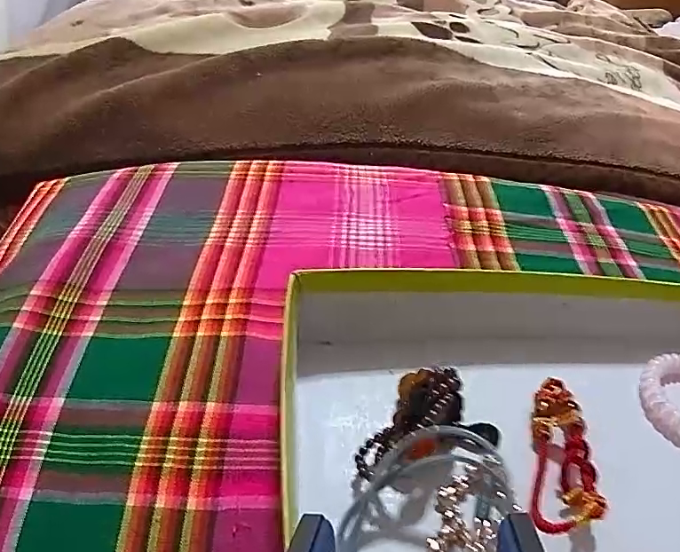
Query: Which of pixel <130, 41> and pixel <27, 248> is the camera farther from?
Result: Pixel <130, 41>.
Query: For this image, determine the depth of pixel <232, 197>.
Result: About 30.3 centimetres.
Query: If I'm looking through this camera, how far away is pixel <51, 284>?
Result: About 23.3 centimetres.
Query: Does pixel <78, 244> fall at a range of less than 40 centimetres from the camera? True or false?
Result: True.
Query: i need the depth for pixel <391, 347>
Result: About 21.1 centimetres.
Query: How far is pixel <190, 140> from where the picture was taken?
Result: About 58.1 centimetres.
